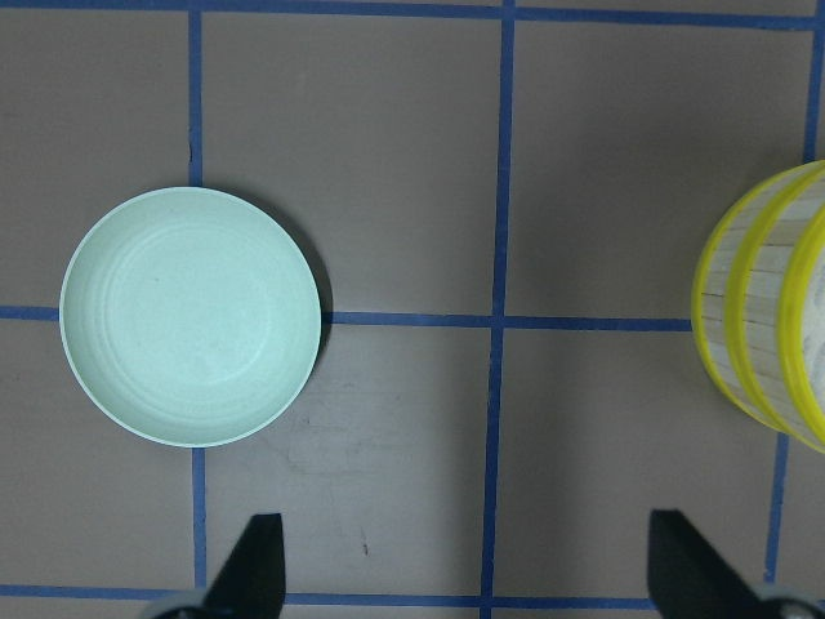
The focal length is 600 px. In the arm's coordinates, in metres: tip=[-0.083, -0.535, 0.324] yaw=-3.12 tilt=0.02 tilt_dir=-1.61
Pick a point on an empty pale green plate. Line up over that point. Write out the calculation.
Empty pale green plate: pixel (192, 316)
Going straight down, the gripper lands at: (431, 346)
Offset right in the picture ≈ -0.192 m
Offset up in the picture ≈ 0.027 m
Picture right, in the arm's axes = (cos(yaw), sin(yaw)) = (cos(-3.12), sin(-3.12)) = (-1.000, -0.022)
Picture up, in the arm's axes = (-sin(yaw), cos(yaw)) = (0.022, -1.000)
Move = offset right * picture right + offset up * picture up = -0.192 * (-1.000, -0.022) + 0.027 * (0.022, -1.000) = (0.193, -0.023) m
Target = tip + move = (-0.083, -0.535) + (0.193, -0.023) = (0.110, -0.558) m
Length of the move = sqrt(0.193^2 + (-0.023)^2) = 0.194 m
Already lined up (within 0.02 m)? 0.194 >= 0.02, so no
